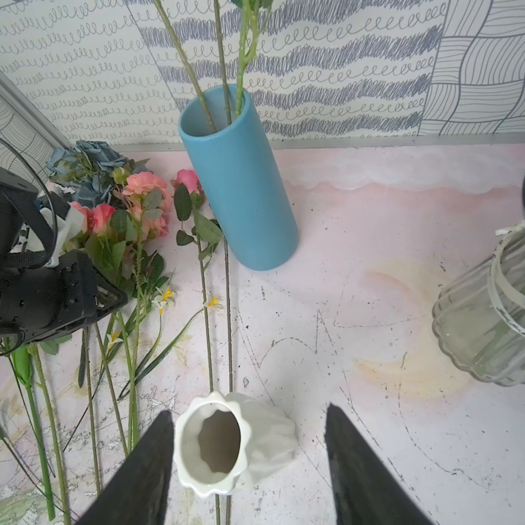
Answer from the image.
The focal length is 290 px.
[request] If the blue vase near column 233, row 161 and the pink rosebud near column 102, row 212 were towed in a line straight toward the camera, would the blue vase near column 233, row 161 be in front?
[reply] yes
[request] Which way would a fan aimed from the pink rosebud at the blue vase near column 233, row 161 push the air, right or left as seen by the camera?
[reply] right
[request] Would the lens need a longer focus distance for the pink rosebud than for the small white vase near column 221, row 447?
[reply] yes
[request] If this photo were printed across a two-page spread, which page would the pink rosebud be on, right or left?
[reply] left
